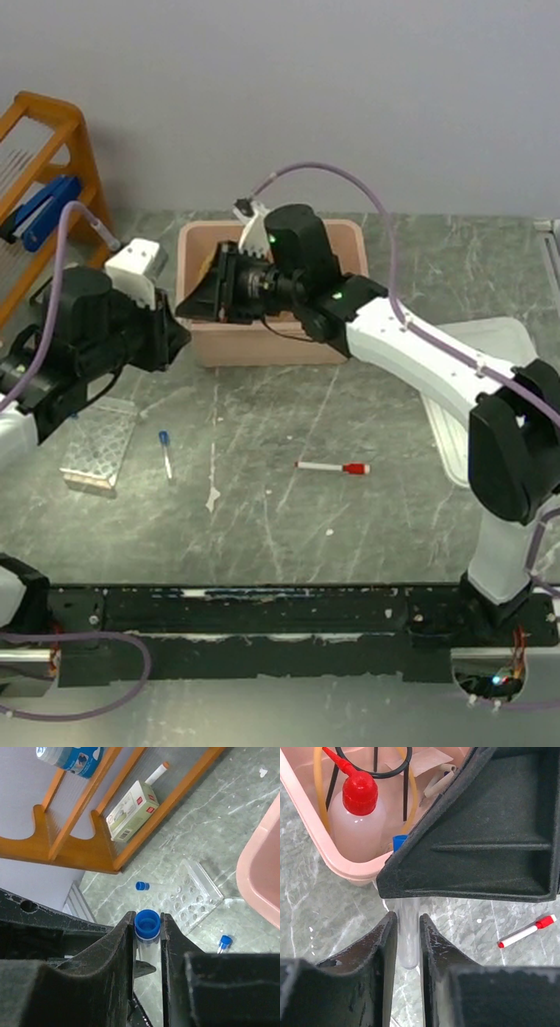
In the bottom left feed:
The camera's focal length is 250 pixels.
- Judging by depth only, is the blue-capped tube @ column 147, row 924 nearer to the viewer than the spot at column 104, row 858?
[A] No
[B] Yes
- B
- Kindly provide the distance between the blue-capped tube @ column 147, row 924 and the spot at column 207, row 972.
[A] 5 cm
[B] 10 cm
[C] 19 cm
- B
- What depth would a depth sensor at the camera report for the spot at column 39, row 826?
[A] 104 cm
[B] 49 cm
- B
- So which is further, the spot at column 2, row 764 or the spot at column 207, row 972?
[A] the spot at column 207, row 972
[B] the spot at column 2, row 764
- B
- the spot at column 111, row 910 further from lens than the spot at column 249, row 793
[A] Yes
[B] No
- A
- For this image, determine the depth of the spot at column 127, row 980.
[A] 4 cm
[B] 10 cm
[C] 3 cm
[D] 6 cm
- B
